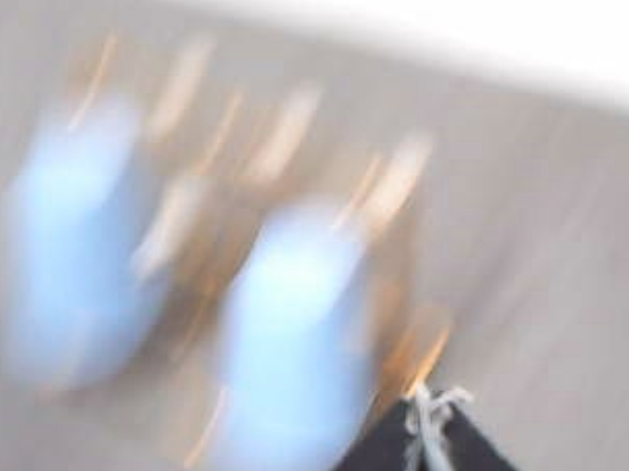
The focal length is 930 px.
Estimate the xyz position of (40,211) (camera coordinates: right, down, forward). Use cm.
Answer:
(-14.0, -1.2, 50.5)

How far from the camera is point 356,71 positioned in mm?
865

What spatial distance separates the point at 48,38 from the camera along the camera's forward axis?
90.9 centimetres

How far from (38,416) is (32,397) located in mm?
16

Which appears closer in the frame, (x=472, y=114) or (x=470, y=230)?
(x=470, y=230)

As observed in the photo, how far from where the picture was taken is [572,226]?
707 millimetres

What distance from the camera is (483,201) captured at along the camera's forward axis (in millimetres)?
731

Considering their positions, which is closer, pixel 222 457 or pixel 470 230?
pixel 222 457

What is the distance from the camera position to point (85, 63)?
880mm

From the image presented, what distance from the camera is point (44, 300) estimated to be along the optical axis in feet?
1.816

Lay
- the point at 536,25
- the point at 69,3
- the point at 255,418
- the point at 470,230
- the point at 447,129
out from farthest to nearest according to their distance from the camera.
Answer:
the point at 69,3
the point at 536,25
the point at 447,129
the point at 470,230
the point at 255,418

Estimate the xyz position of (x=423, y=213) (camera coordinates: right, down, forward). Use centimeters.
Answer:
(8.5, -1.7, 72.4)

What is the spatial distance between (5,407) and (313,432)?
216 mm

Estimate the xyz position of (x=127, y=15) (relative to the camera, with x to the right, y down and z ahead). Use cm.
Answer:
(-17.9, -21.4, 93.7)

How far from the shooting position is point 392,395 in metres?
0.596

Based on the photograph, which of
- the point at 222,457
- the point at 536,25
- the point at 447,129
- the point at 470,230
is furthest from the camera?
the point at 536,25

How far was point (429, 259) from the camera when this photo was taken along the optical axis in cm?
68.8

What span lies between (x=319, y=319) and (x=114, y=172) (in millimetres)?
134

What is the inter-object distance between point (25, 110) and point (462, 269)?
40.6 centimetres

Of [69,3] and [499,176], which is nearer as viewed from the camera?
[499,176]

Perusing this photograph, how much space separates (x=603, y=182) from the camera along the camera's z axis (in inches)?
29.26

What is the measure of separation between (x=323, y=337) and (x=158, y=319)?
0.717 ft

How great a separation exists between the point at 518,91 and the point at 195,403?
425 millimetres
